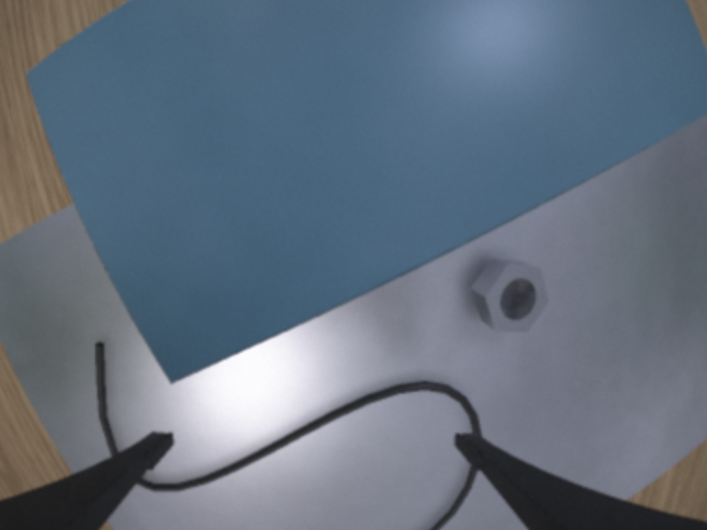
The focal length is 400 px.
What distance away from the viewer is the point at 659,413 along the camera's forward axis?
187 millimetres

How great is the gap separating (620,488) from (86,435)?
1.028ft

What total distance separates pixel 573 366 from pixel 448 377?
67mm

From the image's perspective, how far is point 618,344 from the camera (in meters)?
0.170

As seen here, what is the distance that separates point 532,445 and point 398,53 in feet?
0.621

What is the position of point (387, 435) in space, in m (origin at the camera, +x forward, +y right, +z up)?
(0.160, 0.015, -0.073)

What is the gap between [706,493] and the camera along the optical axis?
229 mm

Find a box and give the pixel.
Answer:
(357, 109)

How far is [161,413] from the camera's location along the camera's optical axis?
0.145 meters

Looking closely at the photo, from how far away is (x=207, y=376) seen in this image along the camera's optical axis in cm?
14.5

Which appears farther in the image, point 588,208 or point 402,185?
point 588,208

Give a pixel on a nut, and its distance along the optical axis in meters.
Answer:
(525, 297), 0.151 meters

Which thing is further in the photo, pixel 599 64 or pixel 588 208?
pixel 588 208

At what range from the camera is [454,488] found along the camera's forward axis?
17.1 centimetres

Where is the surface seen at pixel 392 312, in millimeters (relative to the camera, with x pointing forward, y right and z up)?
(150, 15, -18)

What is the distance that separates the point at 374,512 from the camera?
168mm

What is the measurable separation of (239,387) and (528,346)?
123 millimetres

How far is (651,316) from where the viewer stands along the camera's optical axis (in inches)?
6.75
